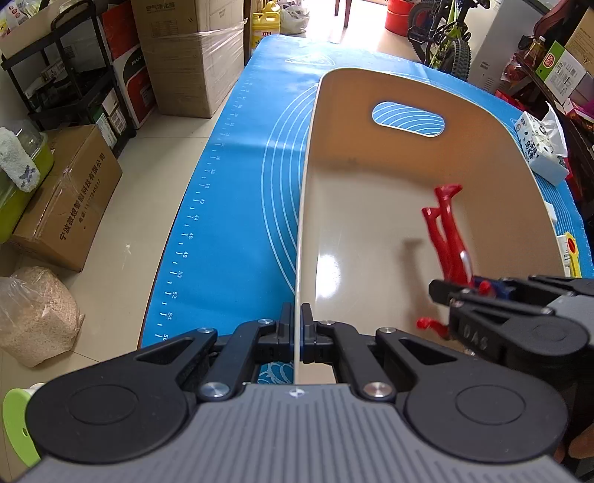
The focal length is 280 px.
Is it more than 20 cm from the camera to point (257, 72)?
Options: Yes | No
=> Yes
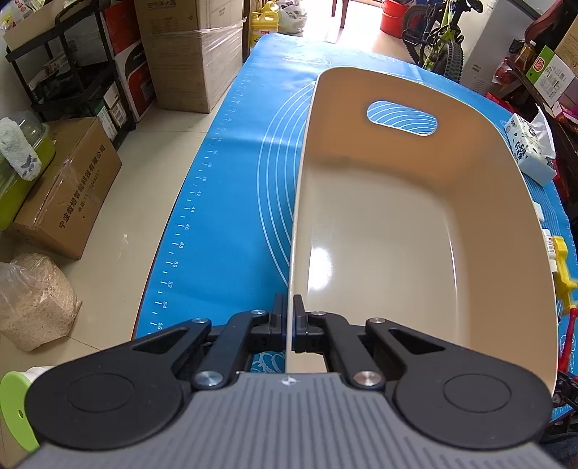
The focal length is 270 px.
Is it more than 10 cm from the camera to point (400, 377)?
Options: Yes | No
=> No
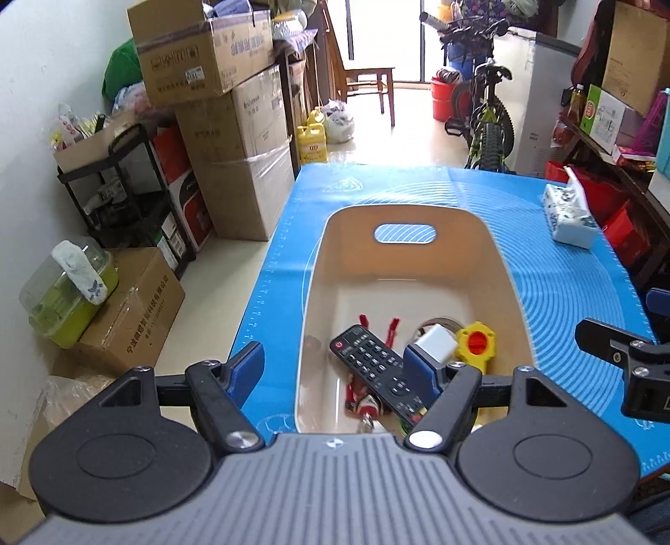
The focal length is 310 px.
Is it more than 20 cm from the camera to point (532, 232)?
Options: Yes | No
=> Yes
